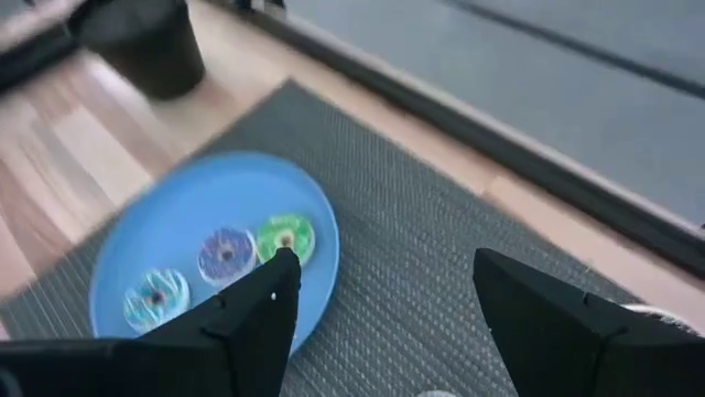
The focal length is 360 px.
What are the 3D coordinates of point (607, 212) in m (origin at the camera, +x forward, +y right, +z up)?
(0.295, 0.209, -0.007)

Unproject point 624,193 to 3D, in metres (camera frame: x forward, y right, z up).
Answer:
(0.297, 0.224, 0.009)

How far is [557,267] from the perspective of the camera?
0.28 meters

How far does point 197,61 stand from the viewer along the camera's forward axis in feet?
1.37

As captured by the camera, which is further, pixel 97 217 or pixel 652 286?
pixel 97 217

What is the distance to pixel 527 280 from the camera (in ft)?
0.27

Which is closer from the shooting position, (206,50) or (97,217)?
(97,217)

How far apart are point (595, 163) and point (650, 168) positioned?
1.89 inches

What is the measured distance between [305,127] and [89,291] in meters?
0.25

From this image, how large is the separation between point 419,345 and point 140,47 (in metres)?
0.37

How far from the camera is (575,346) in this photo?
0.07 metres

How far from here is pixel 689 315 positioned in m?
0.26

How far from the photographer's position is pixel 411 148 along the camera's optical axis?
34.9cm

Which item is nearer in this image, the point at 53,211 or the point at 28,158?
the point at 53,211

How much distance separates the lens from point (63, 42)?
0.48m

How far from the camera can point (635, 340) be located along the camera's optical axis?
0.184ft

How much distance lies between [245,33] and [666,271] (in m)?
0.51

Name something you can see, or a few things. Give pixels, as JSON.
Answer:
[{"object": "loose blue mini donut", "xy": [434, 394]}]
